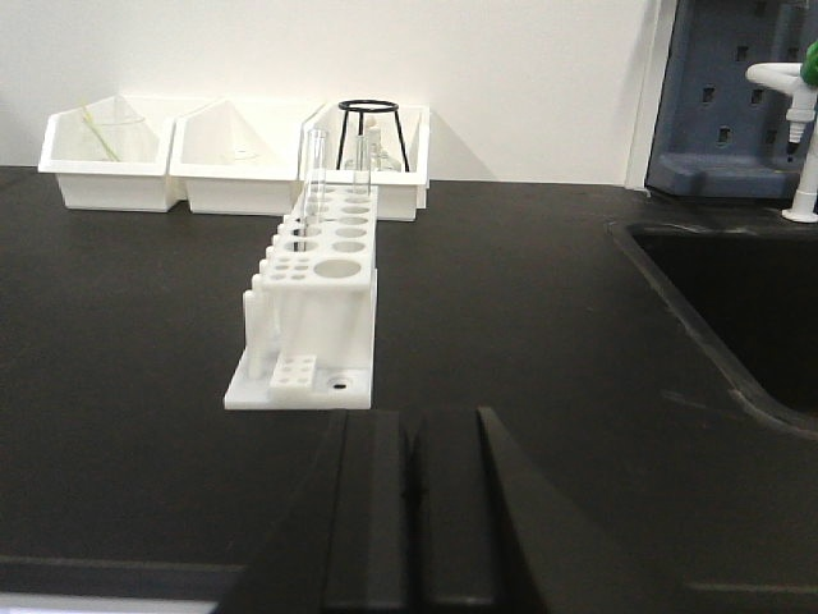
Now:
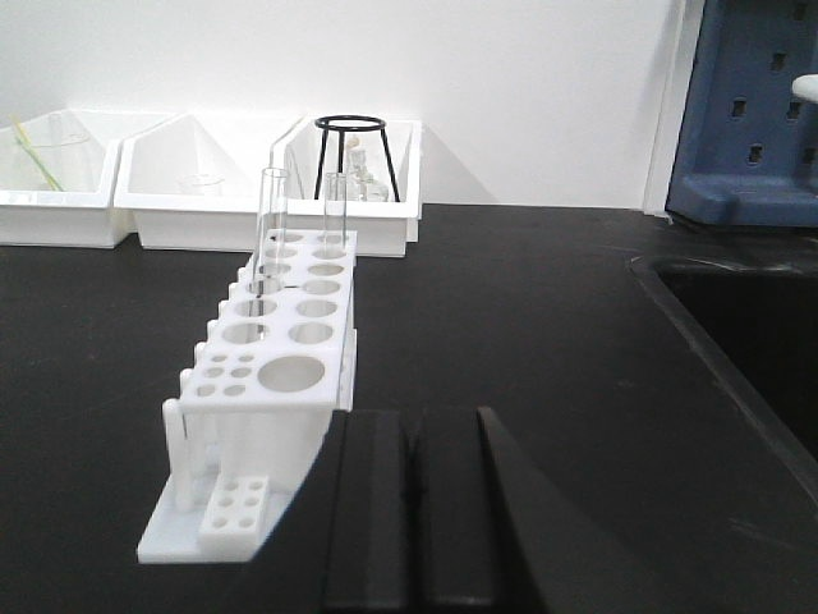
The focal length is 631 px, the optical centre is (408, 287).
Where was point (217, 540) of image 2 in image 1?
[283, 391]
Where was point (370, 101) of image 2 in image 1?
[383, 90]
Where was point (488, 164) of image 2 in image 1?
[488, 145]
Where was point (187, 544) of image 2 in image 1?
[260, 395]
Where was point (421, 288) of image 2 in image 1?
[429, 243]
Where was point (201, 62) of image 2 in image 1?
[237, 54]
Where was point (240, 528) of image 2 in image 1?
[299, 384]
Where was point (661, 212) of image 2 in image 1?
[641, 187]
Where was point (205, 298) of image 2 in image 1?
[250, 248]
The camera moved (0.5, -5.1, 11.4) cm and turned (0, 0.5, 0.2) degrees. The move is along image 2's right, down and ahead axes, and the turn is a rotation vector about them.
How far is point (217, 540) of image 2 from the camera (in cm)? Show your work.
In image 1: (283, 391)
Lens distortion: small
Without the rotation = (283, 391) rotated by (0, -0.5, -0.2) degrees = (278, 392)
Shift in y = 392 - 540 = -148 px
Pixels from centre = 392 - 287 = 105 px
Depth = (focal length * move down - pixels from centre * move ahead) / shift = (631 * (-5.1) - 105 * 11.4) / (-148) = (-3218.1 - 1197) / (-148) = -4415.1 / (-148) = 29.8 cm
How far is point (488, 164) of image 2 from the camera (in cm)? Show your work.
In image 1: (488, 145)
Lens distortion: small
Without the rotation = (488, 145) rotated by (0, -0.5, -0.2) degrees = (482, 145)
Shift in y = 145 - 164 = -19 px
Pixels from centre = 145 - 287 = -142 px
Depth = (focal length * move down - pixels from centre * move ahead) / shift = (631 * (-5.1) - (-142) * 11.4) / (-19) = (-3218.1 - (-1618.8)) / (-19) = -1599.3 / (-19) = 84.2 cm
